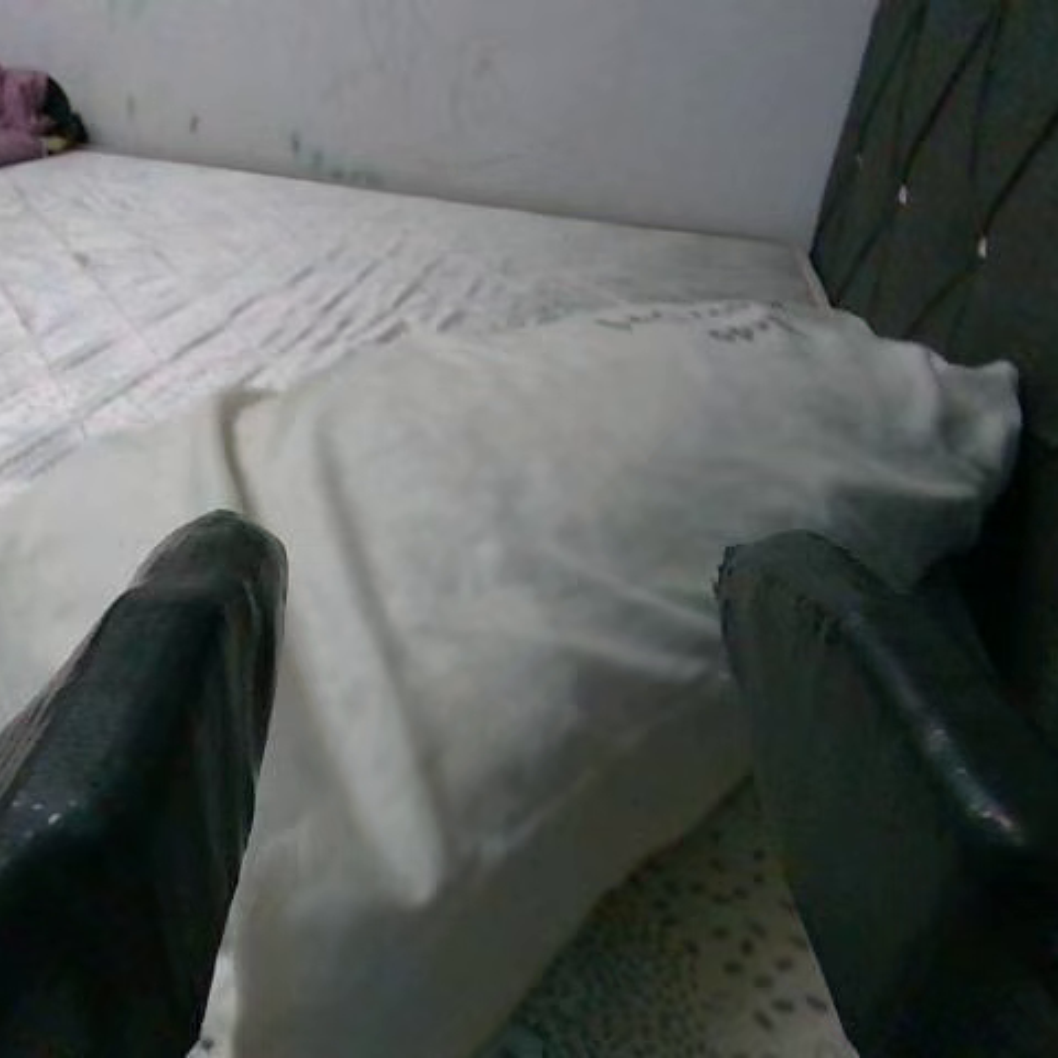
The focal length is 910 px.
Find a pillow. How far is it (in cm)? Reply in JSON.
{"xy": [508, 512], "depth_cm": 34.3}
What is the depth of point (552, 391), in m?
0.421
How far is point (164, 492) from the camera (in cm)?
37.2
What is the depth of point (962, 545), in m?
0.513
